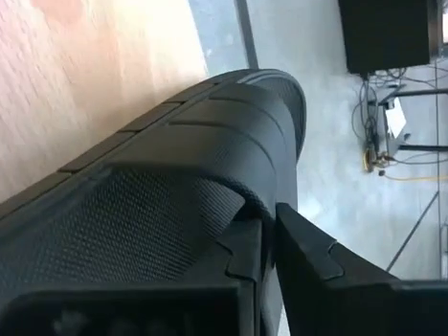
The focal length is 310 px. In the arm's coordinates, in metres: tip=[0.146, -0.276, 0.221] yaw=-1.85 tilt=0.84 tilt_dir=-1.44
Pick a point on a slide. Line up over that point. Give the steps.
Slide: at (247, 210)
Going straight down, the gripper lands at: (209, 201)
Gap right in the picture ≈ -0.016 m (as if seen from straight overhead; perspective puts the point's pixel right of the landing spot)
Gap up in the picture ≈ 0.004 m
Picture right, in the arm's axes = (cos(yaw), sin(yaw)) = (cos(-1.85), sin(-1.85)) = (-0.276, -0.961)
Picture up, in the arm's axes = (-sin(yaw), cos(yaw)) = (0.961, -0.276)
Move = gap right × picture right + gap up × picture up = -0.016 × (-0.276, -0.961) + 0.004 × (0.961, -0.276) = (0.008, 0.014) m
New position = tip + move = (0.146, -0.276) + (0.008, 0.014) = (0.154, -0.262) m
Length of the move = √(0.008² + 0.014²) = 0.016 m
Lined up to begin with (within 0.02 m)? 0.016 < 0.02, so yes
